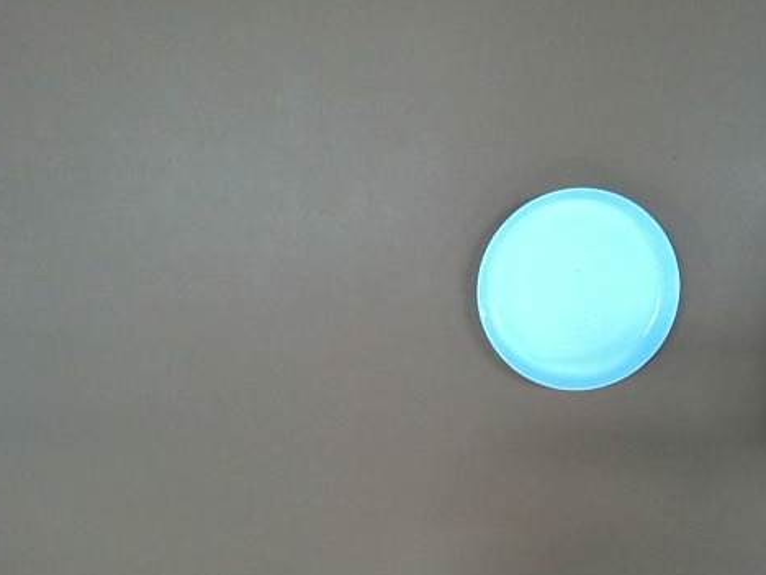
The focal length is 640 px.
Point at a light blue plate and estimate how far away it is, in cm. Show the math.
Pixel: (578, 271)
Edge pixels: (478, 289), (678, 289)
Size in the image = 678 − 478 = 200 px
Physical size ≈ 18.3 cm
Depth = focal length × physical size / size in the image = 640 × 18.3 / 200 = 58.6 cm
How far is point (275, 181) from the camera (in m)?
0.596
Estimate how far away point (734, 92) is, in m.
0.558
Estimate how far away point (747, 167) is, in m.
0.569
